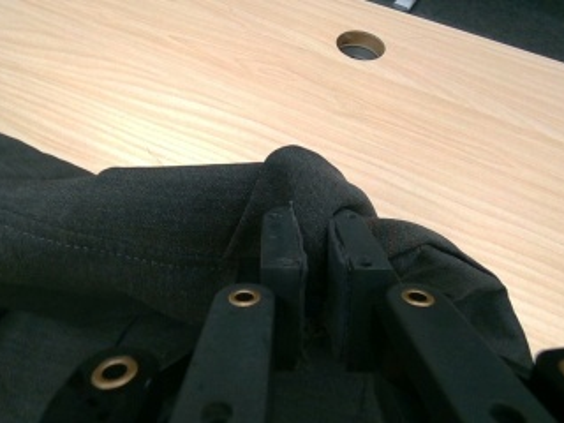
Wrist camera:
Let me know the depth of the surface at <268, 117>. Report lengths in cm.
The surface at <268, 117> sits about 32.7 cm away.
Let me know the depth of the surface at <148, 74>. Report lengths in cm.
The surface at <148, 74> sits about 34.8 cm away.
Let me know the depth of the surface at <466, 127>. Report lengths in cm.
The surface at <466, 127> sits about 33.0 cm away.
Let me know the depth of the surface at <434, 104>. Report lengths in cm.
The surface at <434, 104> sits about 34.4 cm away.
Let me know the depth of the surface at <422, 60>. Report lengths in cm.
The surface at <422, 60> sits about 37.8 cm away.
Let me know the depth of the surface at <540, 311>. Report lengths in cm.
The surface at <540, 311> sits about 24.6 cm away.
